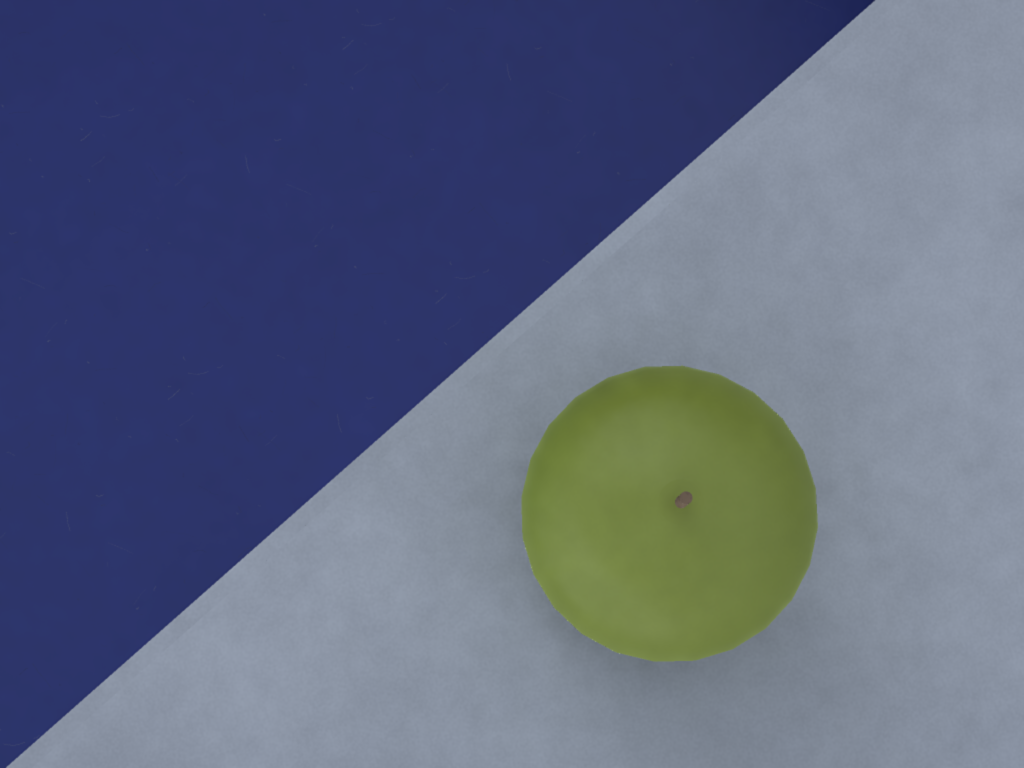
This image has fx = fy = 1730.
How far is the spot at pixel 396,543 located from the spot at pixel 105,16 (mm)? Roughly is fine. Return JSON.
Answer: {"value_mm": 745}
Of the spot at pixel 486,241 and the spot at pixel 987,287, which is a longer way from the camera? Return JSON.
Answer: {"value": "spot at pixel 486,241"}
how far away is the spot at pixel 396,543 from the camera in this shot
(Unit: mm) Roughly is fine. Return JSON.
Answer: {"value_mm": 403}
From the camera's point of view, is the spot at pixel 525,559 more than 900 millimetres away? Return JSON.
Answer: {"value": false}
